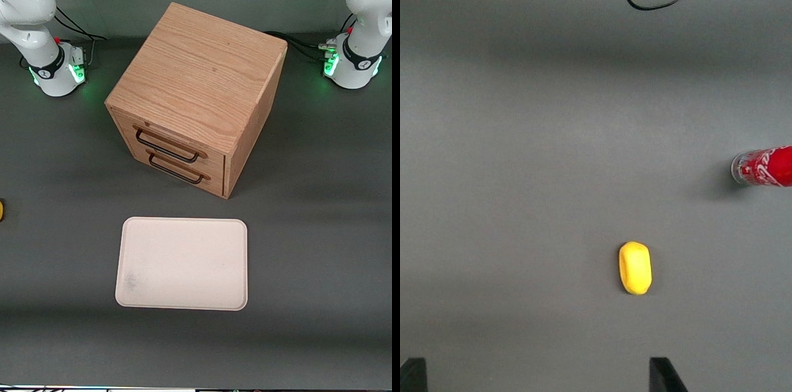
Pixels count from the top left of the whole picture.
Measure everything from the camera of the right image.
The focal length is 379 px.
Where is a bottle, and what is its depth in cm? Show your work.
Pixel: (785, 167)
Edge pixels: (786, 146), (786, 186)
Size in pixels = 186 − 146 = 40 px
Actual size ≈ 4.9 cm
Distance from the camera = focal length × actual size / size in pixels = 379 × 4.9 / 40 = 46.4 cm
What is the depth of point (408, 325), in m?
0.620
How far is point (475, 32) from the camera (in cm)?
54.9
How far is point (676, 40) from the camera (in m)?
0.549
